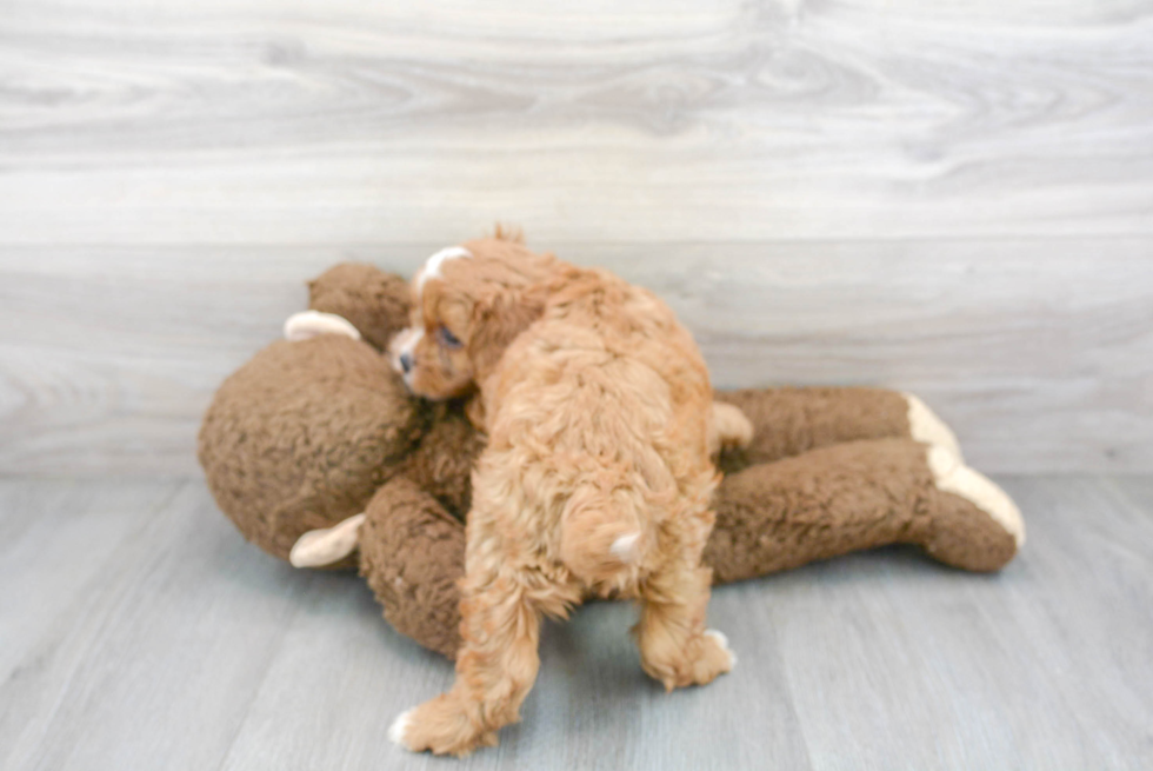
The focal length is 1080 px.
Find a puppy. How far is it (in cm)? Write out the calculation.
Location: (566, 471)
Endpoints: (495, 743), (555, 259)
Apparent span = √((555 - 495)² + (743 - 259)²) = 488 px
Actual span ≈ 25.9 cm
Depth = focal length · actual span / apparent span = 1080 · 25.9 / 488 = 57.3 cm
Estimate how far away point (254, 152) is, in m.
0.737
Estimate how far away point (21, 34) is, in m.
0.716
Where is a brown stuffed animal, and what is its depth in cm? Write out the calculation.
Location: (417, 459)
Endpoints: (199, 442), (1011, 500)
Apparent span = √((1011 - 199)² + (500 - 442)²) = 814 px
Actual span ≈ 52.2 cm
Depth = focal length · actual span / apparent span = 1080 · 52.2 / 814 = 69.3 cm
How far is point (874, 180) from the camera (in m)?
0.743
